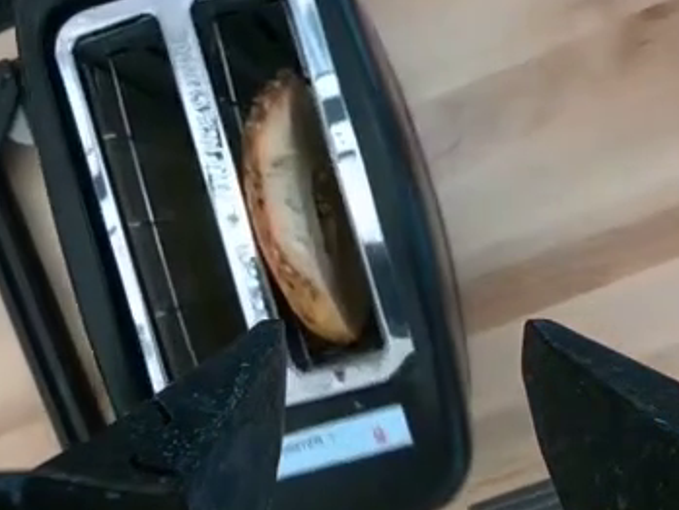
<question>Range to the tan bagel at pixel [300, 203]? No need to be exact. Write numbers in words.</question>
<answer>One hundred ninety-five millimetres.</answer>
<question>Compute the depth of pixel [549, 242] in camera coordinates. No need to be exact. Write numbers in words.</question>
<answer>Three hundred forty-five millimetres.</answer>
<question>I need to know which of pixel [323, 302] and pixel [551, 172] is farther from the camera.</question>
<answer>Pixel [551, 172].</answer>
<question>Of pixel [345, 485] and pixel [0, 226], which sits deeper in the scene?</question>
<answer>Pixel [0, 226].</answer>
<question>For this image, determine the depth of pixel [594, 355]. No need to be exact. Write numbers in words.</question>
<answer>Eighty-eight millimetres.</answer>
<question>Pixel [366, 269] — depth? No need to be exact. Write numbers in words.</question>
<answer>One hundred ninety-seven millimetres.</answer>
